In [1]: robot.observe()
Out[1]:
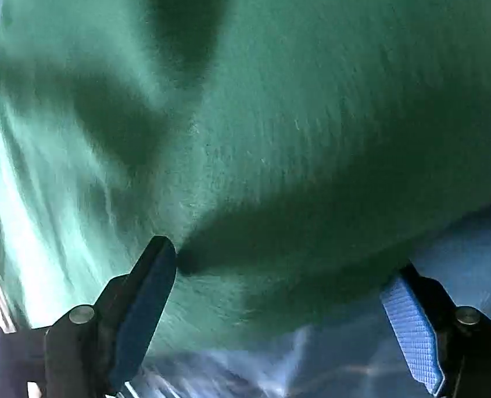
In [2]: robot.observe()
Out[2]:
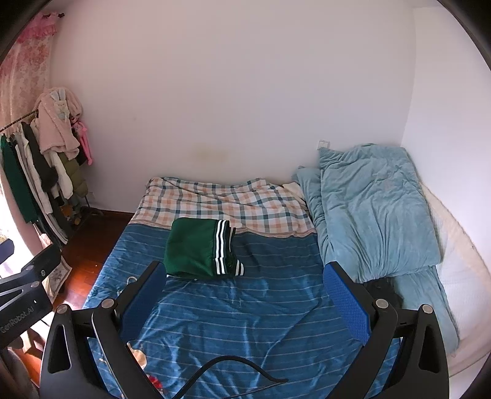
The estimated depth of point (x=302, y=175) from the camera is 118.0 centimeters.
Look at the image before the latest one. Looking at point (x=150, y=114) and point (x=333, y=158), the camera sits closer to point (x=333, y=158).
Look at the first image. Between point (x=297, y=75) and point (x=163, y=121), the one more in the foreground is point (x=297, y=75).
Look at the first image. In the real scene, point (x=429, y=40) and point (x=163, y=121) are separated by 9.5 centimeters, point to point.
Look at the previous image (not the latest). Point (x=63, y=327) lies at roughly 7.6 centimeters from the camera.
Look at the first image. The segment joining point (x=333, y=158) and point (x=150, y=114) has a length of 7.2 centimeters.
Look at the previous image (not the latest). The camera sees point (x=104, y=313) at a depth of 8.5 centimeters.
